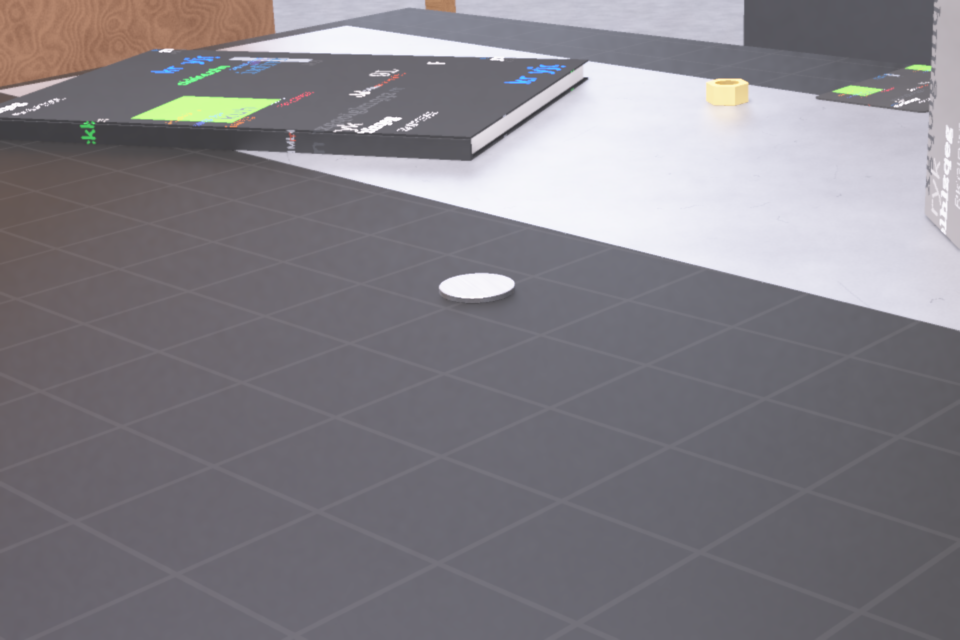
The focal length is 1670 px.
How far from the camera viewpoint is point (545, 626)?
31.0 centimetres

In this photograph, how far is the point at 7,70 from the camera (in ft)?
3.289

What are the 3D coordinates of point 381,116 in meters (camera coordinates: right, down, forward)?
(-0.040, -0.084, 0.688)

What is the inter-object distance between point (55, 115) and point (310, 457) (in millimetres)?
379

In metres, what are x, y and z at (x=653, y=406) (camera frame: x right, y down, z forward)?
(0.042, 0.021, 0.408)

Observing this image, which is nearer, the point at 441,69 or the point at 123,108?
the point at 123,108

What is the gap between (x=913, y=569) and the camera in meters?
0.325

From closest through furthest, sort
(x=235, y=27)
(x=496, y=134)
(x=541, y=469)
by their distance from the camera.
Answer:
(x=541, y=469), (x=496, y=134), (x=235, y=27)

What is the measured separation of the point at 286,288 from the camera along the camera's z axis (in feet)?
1.669

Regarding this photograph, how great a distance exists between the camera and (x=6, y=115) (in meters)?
0.722

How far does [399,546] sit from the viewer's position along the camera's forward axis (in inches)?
13.53

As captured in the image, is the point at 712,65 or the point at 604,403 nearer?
the point at 604,403

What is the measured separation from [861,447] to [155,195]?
0.326m

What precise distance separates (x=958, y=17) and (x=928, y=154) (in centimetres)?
5.5

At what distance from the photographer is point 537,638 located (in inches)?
12.06

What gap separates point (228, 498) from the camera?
0.369 m

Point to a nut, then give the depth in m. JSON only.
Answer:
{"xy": [727, 92], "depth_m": 0.720}

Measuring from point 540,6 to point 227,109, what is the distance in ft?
14.542
